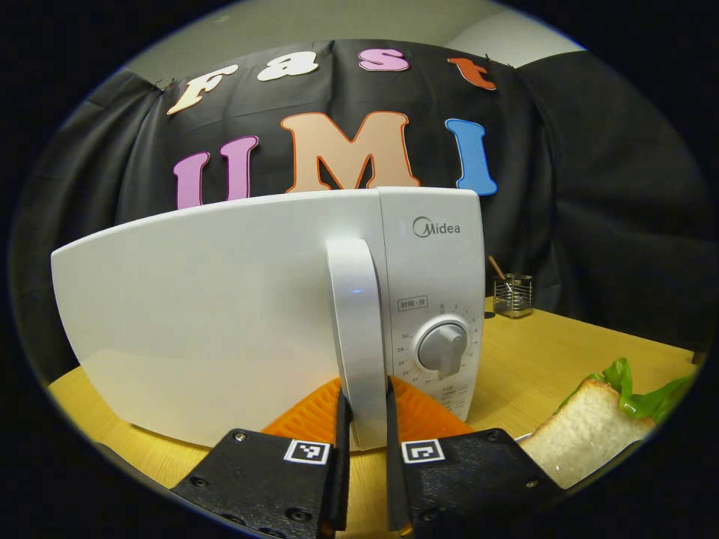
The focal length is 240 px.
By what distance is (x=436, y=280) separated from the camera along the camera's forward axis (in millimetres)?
138

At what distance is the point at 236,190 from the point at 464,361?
643 mm

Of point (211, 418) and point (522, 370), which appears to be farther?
point (522, 370)

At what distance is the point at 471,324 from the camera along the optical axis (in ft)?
0.48

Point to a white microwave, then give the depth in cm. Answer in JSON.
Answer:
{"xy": [216, 314], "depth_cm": 12.0}

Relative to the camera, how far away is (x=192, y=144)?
0.52 metres

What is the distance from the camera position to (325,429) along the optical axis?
0.08 metres

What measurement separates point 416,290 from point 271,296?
0.08 meters

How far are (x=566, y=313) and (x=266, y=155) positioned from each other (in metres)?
1.20

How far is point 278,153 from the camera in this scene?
21.03 inches

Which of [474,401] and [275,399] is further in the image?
[474,401]

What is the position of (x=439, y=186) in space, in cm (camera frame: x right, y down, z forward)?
(21.6, -25.9, 59.1)

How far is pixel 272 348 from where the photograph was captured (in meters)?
0.13

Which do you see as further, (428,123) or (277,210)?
(428,123)

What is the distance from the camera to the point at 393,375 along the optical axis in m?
0.14

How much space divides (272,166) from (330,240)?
1.780 ft

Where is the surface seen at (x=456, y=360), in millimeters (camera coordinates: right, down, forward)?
(64, 68, 139)

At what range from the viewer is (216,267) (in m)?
0.12
